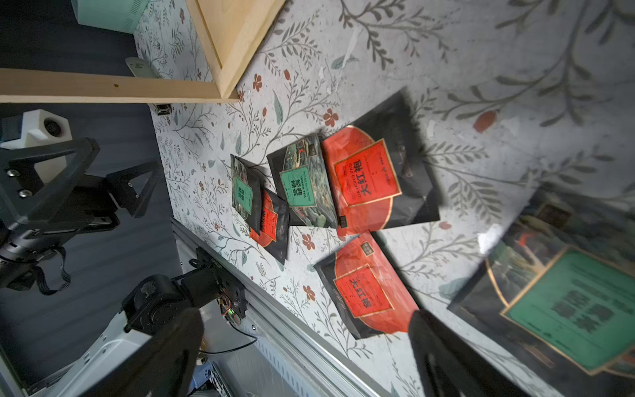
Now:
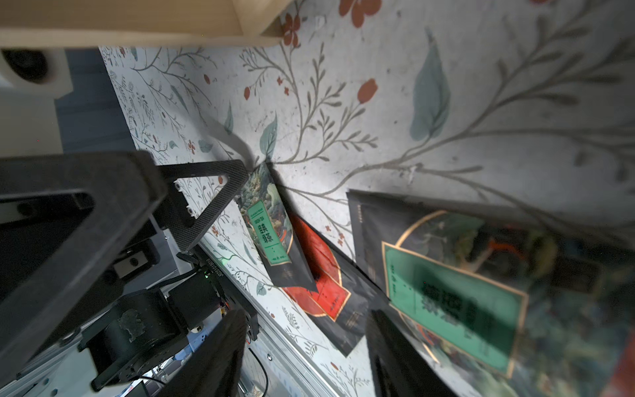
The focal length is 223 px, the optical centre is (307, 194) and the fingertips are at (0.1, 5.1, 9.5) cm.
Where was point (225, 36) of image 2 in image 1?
[212, 99]
